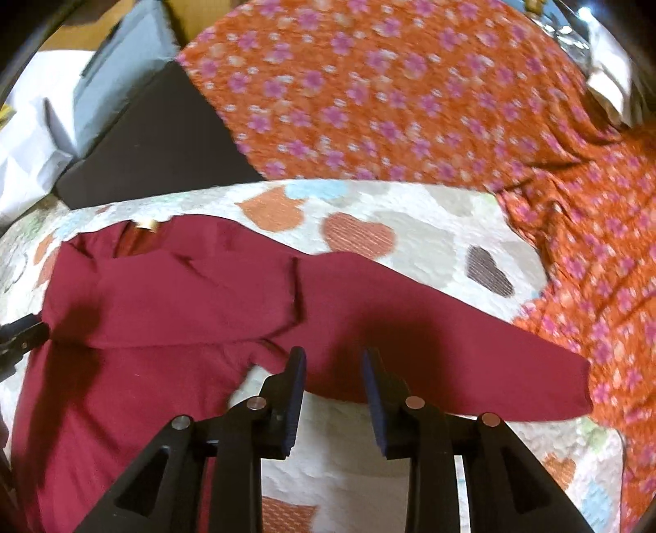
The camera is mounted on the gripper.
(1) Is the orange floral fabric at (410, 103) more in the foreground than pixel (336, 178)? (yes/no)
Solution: Yes
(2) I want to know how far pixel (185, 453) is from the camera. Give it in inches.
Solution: About 2.0 inches
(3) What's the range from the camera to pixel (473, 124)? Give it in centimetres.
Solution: About 27.7 centimetres
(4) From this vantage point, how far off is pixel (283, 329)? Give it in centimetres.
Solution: About 20.1 centimetres
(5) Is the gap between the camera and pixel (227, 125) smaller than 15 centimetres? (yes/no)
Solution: No
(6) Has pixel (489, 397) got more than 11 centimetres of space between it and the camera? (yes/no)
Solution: Yes
